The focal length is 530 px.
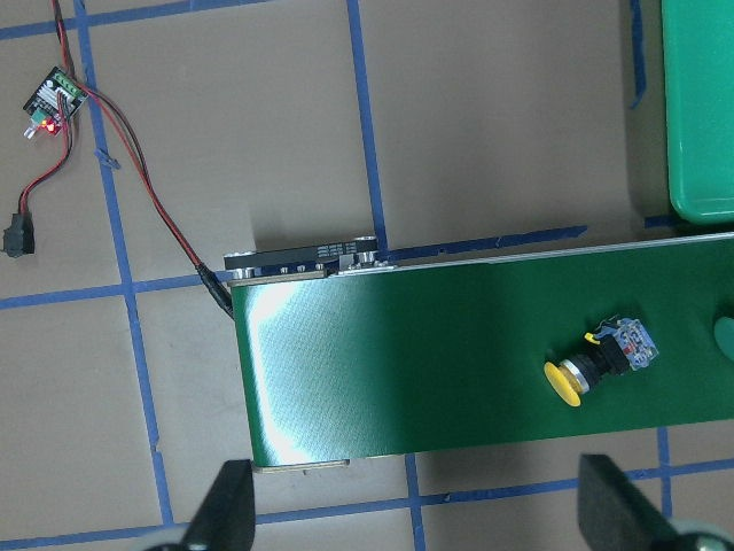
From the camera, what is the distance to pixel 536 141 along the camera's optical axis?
1.562 ft

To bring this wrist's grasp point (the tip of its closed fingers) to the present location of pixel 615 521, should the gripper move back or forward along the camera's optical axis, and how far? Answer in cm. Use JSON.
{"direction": "back", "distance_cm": 3.8}

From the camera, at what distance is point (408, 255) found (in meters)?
0.488

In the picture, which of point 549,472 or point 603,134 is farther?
point 549,472

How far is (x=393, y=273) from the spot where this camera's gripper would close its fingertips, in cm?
26.1

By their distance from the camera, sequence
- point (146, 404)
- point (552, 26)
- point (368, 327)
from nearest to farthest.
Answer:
1. point (368, 327)
2. point (552, 26)
3. point (146, 404)

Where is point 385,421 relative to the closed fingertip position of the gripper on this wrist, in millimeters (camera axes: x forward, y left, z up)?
(266, 0, -58)

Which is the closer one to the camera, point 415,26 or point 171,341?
point 415,26

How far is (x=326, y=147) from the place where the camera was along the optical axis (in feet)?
1.569

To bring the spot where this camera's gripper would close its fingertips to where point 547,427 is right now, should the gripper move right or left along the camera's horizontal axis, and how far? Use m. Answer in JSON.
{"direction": "right", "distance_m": 0.130}

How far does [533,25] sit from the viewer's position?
18.31 inches

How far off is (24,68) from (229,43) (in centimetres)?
18.6

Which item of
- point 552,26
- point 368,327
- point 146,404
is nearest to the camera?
point 368,327

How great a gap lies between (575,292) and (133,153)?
15.70 inches

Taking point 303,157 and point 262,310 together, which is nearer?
point 262,310

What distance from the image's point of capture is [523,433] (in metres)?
0.426

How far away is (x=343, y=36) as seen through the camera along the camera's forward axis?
467 mm

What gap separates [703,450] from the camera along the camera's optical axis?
504 mm

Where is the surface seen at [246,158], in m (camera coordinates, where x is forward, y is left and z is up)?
(0.480, 0.112, 0.107)

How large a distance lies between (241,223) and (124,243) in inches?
4.33

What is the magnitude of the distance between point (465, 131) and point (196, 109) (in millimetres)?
241

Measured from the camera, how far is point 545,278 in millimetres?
413

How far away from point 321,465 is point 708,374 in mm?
317

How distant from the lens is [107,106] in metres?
0.476

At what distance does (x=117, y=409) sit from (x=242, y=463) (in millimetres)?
424

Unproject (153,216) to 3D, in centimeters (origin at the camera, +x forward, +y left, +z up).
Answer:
(48.7, 19.8, 5.6)

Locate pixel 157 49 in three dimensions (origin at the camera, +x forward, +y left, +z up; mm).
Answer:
(470, 188, 201)
